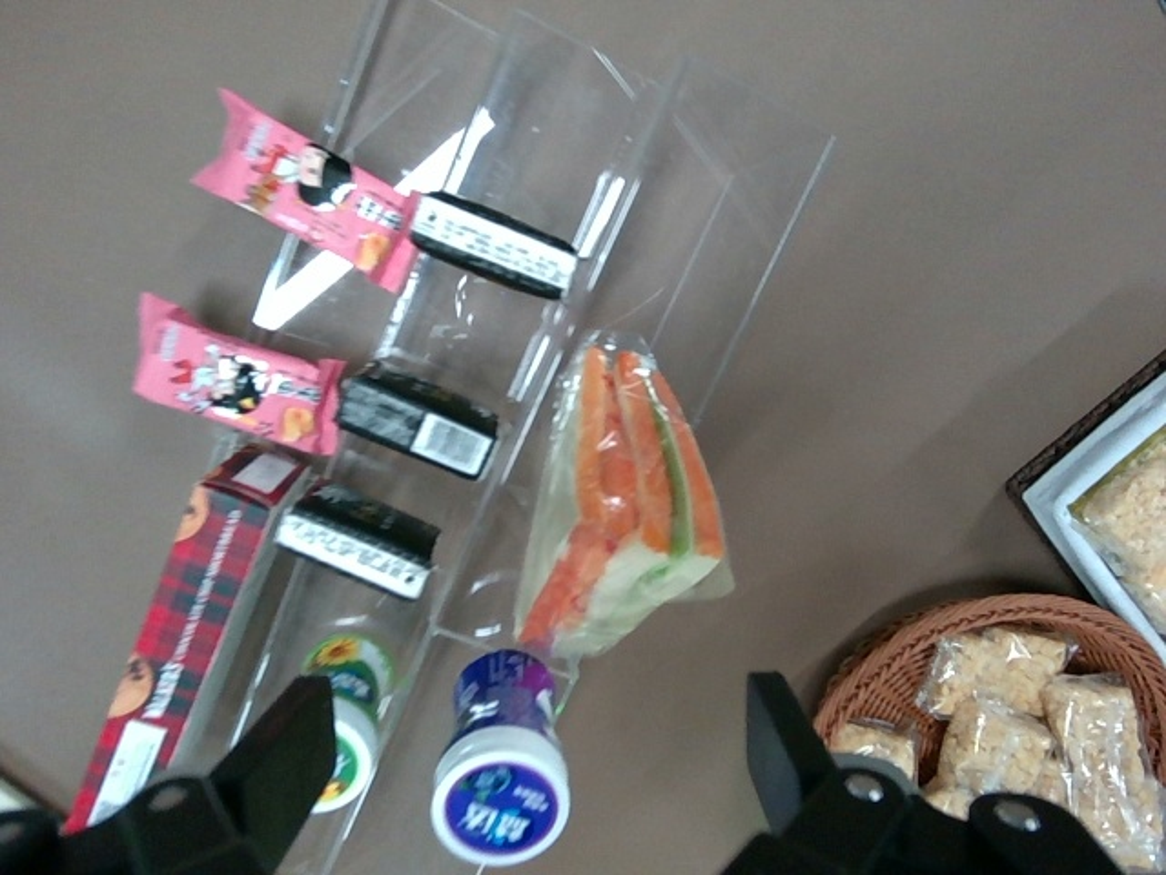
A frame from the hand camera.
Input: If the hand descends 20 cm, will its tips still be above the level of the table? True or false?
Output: True.
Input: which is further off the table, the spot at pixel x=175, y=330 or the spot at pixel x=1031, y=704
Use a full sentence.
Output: Of the spot at pixel x=175, y=330 and the spot at pixel x=1031, y=704, the spot at pixel x=175, y=330 is higher.
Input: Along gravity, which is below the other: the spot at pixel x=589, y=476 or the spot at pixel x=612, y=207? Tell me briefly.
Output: The one that's lower is the spot at pixel x=612, y=207.
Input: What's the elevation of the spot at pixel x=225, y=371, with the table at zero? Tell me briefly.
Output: The spot at pixel x=225, y=371 is 6.7 cm above the table.
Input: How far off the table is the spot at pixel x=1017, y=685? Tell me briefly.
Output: The spot at pixel x=1017, y=685 is 4.2 cm above the table.
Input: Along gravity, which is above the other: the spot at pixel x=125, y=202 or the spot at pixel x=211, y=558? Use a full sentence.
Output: Of the spot at pixel x=125, y=202 and the spot at pixel x=211, y=558, the spot at pixel x=211, y=558 is higher.
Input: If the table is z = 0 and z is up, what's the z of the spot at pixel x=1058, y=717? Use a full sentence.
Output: Measured up from the table, the spot at pixel x=1058, y=717 is at 5.9 cm.
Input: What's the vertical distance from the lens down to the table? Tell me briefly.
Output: The lens's height over the table is 47.0 cm.
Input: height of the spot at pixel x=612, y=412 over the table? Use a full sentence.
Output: Relative to the table, the height of the spot at pixel x=612, y=412 is 19.7 cm.
